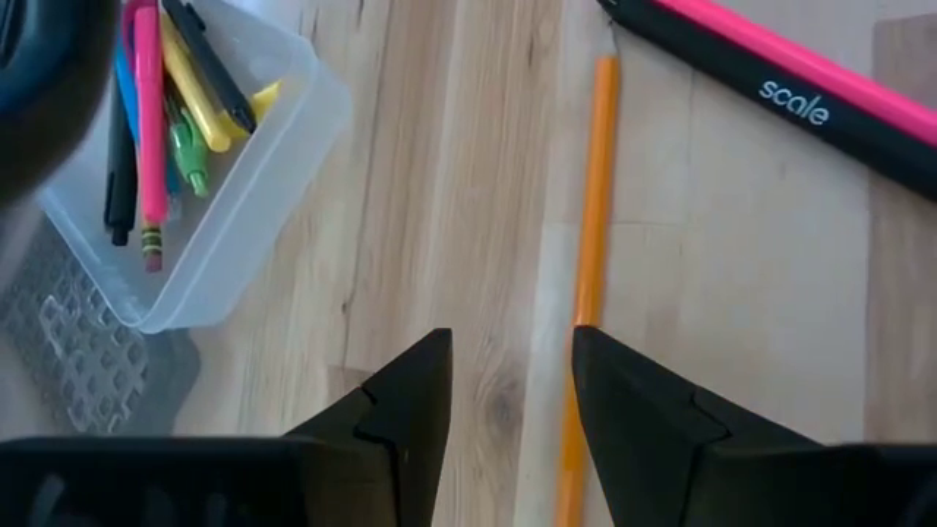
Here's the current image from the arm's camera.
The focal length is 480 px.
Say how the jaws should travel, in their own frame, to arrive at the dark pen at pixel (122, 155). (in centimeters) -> Left 18.5 cm, up 2.8 cm, forward 14.2 cm
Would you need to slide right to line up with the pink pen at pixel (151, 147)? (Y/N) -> N
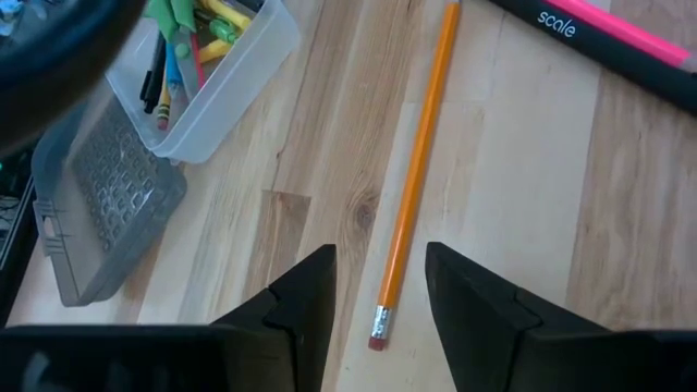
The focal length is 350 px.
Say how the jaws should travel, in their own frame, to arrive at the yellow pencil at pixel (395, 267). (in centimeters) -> Right 1.1 cm, down 3.2 cm, forward 5.0 cm
